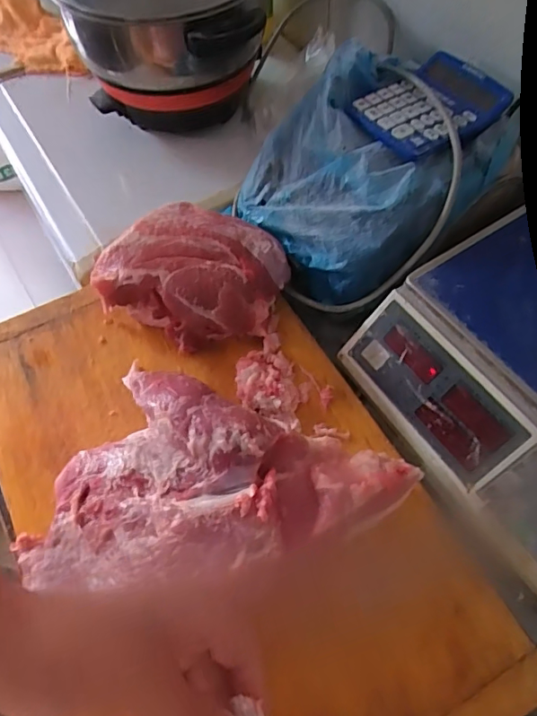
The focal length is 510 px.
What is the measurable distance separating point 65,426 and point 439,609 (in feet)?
1.289

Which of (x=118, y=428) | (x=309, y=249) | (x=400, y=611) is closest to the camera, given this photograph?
(x=400, y=611)

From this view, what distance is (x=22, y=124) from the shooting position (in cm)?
82.7

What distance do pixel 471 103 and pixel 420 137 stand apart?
82 mm

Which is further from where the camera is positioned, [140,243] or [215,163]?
[215,163]

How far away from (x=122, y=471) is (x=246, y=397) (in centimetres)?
14.8

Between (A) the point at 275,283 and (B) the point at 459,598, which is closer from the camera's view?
(B) the point at 459,598

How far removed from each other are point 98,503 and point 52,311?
0.888ft

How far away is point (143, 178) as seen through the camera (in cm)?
86.3

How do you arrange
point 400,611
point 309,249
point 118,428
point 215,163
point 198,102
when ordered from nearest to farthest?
point 400,611, point 118,428, point 309,249, point 198,102, point 215,163

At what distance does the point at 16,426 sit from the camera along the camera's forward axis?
52.0 centimetres

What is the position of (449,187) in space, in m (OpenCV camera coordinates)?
(0.190, -0.180, 0.537)

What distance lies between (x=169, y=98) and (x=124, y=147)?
15.7 centimetres

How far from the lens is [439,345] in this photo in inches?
19.93

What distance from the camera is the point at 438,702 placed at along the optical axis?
15.55 inches

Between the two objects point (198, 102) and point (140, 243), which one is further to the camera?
point (198, 102)

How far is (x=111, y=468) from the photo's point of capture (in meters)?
0.449

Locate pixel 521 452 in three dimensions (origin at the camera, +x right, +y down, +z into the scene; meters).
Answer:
(0.229, 0.086, 0.463)

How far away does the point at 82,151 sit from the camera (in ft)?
2.763

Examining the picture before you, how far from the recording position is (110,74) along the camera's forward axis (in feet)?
2.294

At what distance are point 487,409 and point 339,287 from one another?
19.9 cm

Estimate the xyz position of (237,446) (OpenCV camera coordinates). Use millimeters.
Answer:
(-26, 73, 424)

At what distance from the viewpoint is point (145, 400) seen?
0.483 metres
